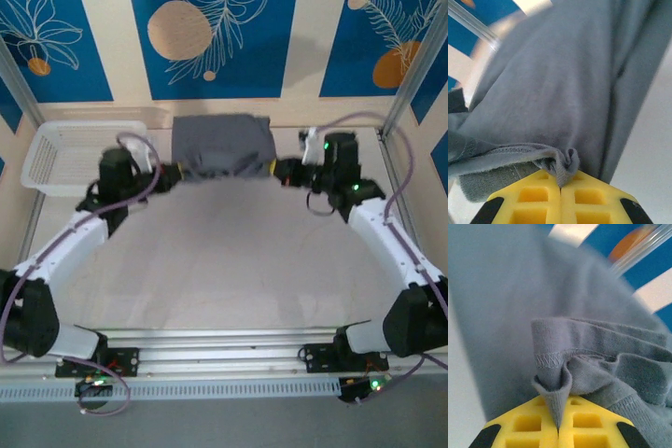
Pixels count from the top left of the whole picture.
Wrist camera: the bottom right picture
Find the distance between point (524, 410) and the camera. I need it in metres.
0.073

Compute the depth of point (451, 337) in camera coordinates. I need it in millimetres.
313

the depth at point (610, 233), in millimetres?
575

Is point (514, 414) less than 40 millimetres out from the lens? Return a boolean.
false

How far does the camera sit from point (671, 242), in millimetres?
659

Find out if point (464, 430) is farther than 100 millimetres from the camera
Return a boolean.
true

